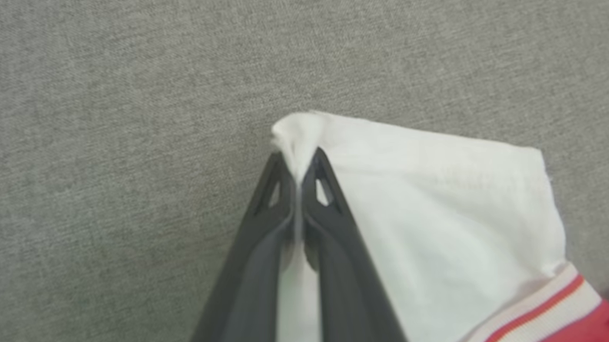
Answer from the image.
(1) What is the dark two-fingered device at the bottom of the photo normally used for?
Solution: It is normally used for grasping and holding objects.
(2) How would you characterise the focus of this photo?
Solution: The photo is somewhat soft, with the gripper fingers noticeably blurred.
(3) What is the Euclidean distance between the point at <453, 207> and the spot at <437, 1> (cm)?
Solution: 8.0
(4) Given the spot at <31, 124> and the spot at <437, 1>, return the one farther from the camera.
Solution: spot at <437, 1>
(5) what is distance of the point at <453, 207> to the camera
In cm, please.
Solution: 13.9
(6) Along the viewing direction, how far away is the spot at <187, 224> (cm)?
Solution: 12.4
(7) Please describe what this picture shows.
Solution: A dark two-fingered gripper is pinching the corner of a white piece of fabric above a grey textile surface, with a red and white striped section visible at the lower right.
